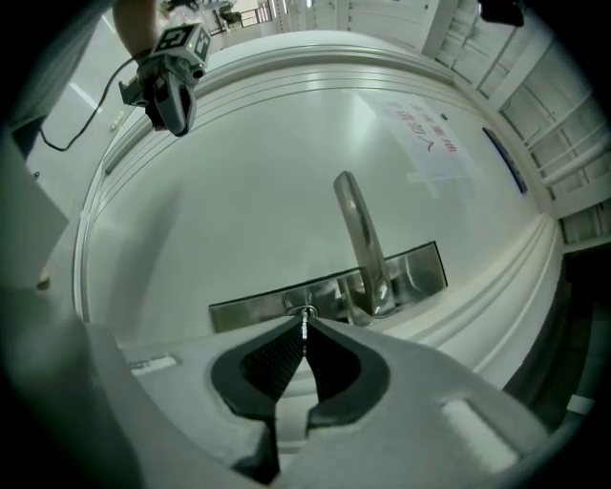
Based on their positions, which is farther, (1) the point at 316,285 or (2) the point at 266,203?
(2) the point at 266,203

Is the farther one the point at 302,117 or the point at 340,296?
the point at 302,117

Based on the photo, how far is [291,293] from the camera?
0.161 m

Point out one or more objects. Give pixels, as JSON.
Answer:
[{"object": "key", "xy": [305, 322]}]

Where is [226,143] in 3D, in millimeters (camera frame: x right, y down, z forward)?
(-164, -203, 233)

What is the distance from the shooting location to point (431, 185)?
18.5 cm

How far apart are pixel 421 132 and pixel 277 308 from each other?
419 millimetres

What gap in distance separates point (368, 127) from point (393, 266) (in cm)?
25.6

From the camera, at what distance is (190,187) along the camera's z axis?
217 millimetres

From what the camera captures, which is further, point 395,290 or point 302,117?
point 302,117

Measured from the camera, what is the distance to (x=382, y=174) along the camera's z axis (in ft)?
0.636

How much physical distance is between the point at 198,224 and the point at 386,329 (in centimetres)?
30.2

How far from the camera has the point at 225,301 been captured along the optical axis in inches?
6.72

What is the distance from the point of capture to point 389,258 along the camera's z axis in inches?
6.56

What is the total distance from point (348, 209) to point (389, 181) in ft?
0.426

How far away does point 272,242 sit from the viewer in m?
0.184

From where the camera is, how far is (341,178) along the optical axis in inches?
4.74

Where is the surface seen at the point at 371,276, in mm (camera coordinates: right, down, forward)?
(51, 25, 107)
